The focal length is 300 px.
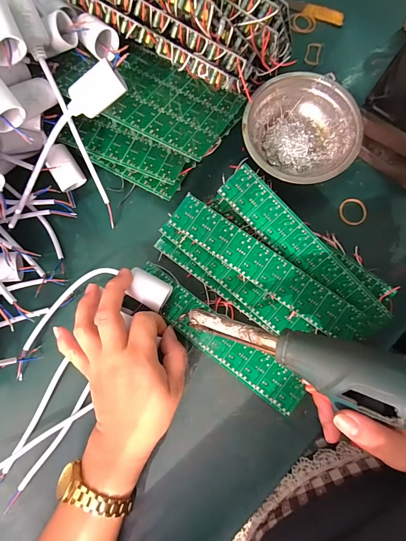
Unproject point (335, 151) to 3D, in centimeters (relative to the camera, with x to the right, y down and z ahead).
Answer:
(15.5, -13.8, 34.5)

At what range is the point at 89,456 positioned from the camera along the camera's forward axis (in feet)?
0.823

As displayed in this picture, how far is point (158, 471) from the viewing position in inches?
11.22

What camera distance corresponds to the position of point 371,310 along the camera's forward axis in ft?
0.936

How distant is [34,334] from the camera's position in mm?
297

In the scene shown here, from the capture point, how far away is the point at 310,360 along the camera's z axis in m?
0.206

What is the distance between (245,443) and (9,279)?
0.289 m

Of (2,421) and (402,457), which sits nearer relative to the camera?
(402,457)

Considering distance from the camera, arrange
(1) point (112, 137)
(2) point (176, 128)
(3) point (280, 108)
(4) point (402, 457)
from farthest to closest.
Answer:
(3) point (280, 108)
(1) point (112, 137)
(2) point (176, 128)
(4) point (402, 457)

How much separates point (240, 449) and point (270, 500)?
0.071 metres

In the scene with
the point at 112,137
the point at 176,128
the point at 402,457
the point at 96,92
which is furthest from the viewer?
the point at 112,137

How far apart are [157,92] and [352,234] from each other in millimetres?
265

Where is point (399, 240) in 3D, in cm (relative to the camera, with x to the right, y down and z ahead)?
(22.5, -3.4, 34.0)

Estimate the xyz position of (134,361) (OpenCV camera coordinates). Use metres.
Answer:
(-0.057, 0.075, 0.245)

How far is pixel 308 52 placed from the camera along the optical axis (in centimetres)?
39.3

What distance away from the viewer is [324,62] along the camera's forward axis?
392 millimetres

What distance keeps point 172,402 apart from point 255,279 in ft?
0.435

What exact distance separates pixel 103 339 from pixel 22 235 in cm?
16.5

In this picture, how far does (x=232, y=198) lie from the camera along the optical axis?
0.985 ft

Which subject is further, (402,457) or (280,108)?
(280,108)

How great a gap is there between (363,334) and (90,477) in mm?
272

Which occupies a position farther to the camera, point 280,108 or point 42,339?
point 280,108

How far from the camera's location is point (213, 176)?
354 mm
